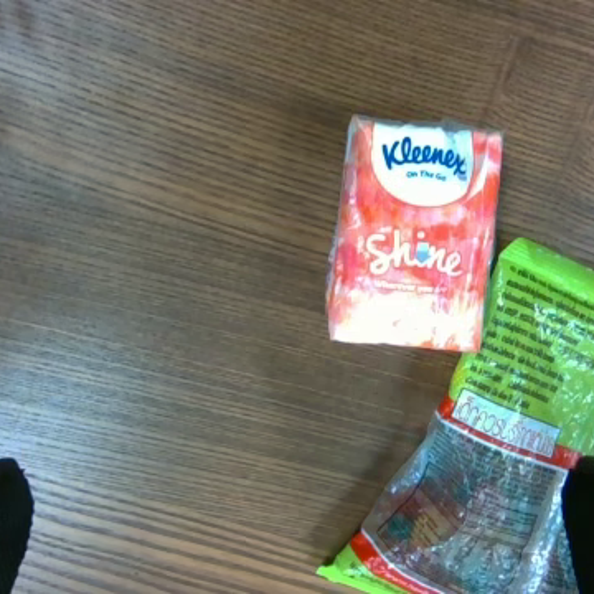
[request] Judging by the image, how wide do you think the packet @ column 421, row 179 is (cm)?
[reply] Around 5.1 cm.
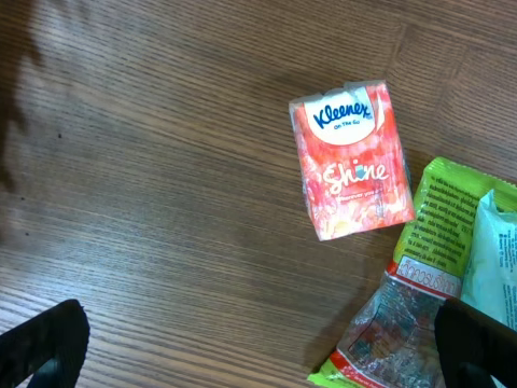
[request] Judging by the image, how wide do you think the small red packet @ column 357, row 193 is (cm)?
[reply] Around 5.0 cm.
